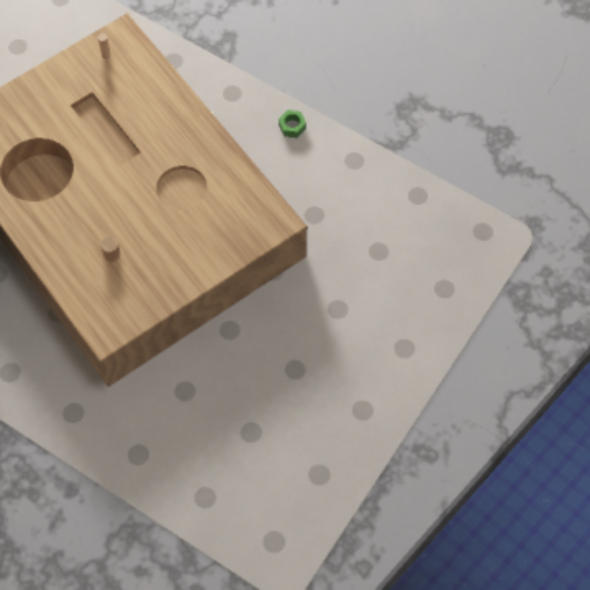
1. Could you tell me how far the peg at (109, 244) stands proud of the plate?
1.1 cm
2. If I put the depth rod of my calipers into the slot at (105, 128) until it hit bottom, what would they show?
0.4 cm
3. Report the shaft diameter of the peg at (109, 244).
0.8 cm
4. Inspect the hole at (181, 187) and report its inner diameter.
2.5 cm
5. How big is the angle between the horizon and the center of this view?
64°
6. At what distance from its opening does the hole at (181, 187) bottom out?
0.3 cm
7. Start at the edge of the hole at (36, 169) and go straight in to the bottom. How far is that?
1.6 cm
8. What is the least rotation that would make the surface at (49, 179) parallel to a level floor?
0°
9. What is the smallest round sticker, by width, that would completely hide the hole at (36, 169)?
3.7 cm
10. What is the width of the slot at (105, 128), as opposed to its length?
1.4 cm
